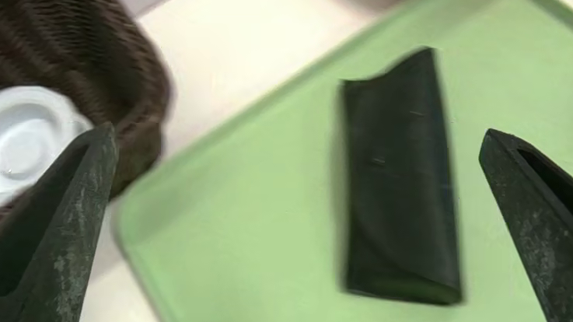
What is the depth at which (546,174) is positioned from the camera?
105 mm

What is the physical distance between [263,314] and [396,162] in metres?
0.132

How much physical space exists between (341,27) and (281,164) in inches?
5.53

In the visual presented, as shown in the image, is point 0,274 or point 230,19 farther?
point 230,19

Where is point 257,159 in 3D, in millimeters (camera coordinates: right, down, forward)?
(-23, -2, 386)

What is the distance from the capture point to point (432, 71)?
354mm

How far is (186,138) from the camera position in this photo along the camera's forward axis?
0.408 metres

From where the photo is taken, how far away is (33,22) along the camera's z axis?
1.286 feet

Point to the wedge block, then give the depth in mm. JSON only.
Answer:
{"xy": [401, 185], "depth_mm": 320}

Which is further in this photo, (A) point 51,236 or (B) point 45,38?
(B) point 45,38

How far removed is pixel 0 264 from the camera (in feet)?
0.257

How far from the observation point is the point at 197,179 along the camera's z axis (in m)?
0.384

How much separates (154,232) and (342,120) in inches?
6.50

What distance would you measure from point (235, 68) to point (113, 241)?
0.580 ft

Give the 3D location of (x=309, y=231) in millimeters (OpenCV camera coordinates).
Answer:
(15, 49, 353)

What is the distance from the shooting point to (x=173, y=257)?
1.173 ft

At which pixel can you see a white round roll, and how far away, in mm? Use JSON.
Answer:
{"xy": [7, 147], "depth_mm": 372}

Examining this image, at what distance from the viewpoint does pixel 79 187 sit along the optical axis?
95 millimetres

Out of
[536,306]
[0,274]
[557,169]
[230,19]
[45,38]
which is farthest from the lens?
[230,19]
